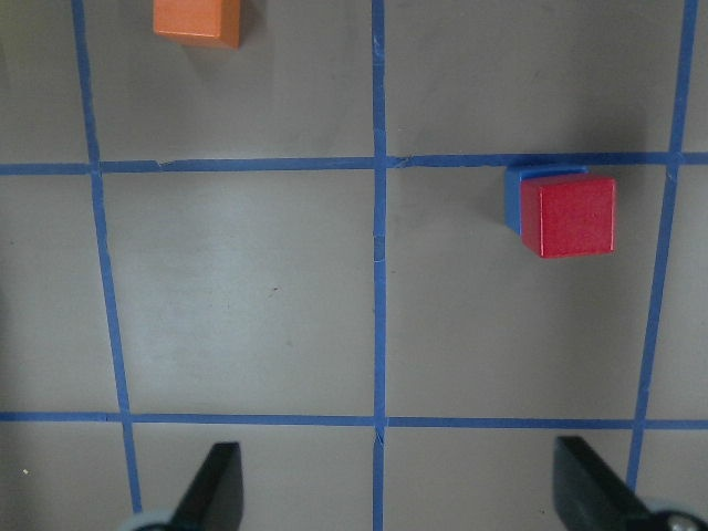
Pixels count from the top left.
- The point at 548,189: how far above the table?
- 9.5 centimetres.
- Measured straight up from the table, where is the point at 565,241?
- 9.6 centimetres.
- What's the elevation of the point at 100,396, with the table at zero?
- 0.0 centimetres.
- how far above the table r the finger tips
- 29.0 centimetres.
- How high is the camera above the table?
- 43.2 centimetres.
